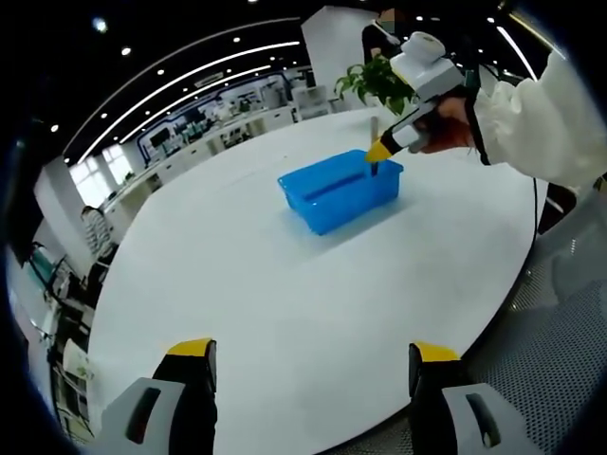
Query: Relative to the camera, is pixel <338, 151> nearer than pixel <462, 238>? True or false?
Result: False
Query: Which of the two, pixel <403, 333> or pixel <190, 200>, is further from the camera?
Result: Pixel <190, 200>
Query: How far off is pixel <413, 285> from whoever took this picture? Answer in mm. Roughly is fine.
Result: 191 mm
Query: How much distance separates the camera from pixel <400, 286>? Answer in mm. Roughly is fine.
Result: 194 mm
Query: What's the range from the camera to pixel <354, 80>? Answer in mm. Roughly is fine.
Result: 529 mm
